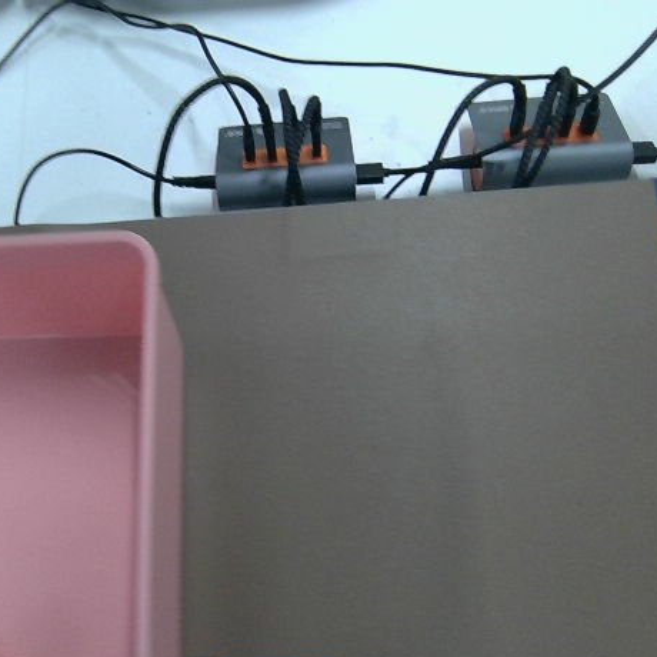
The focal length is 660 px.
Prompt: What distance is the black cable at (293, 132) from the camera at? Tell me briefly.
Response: 379 mm from the camera.

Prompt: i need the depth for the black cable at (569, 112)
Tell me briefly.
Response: Roughly 401 mm from the viewpoint.

